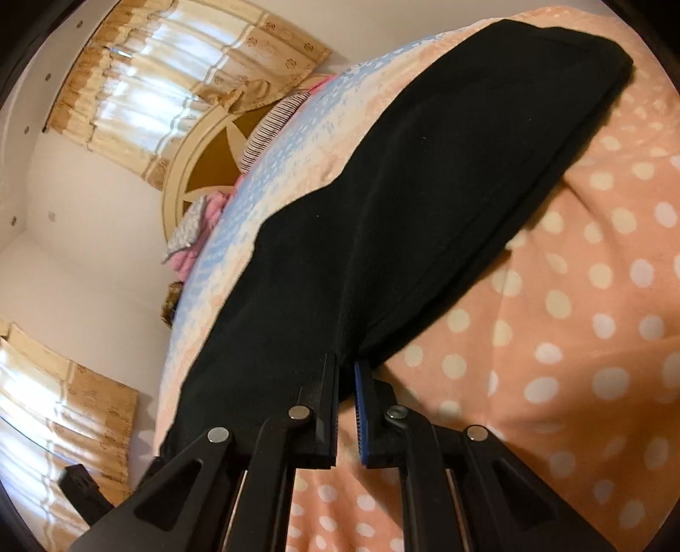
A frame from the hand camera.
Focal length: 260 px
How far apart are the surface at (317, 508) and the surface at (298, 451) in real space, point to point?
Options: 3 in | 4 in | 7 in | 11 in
3 in
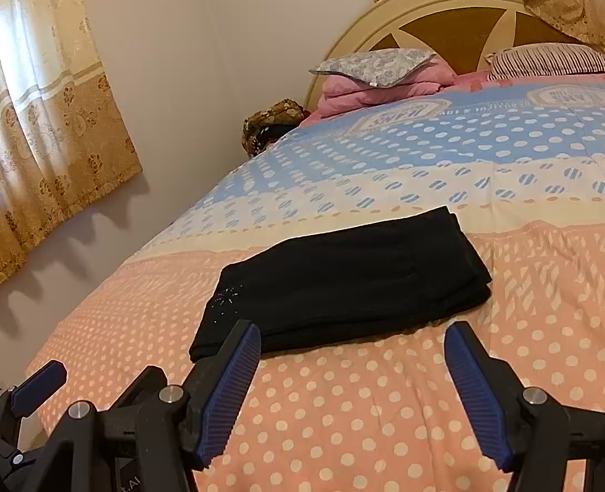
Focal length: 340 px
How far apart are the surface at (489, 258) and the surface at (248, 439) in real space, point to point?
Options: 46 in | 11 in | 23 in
11 in
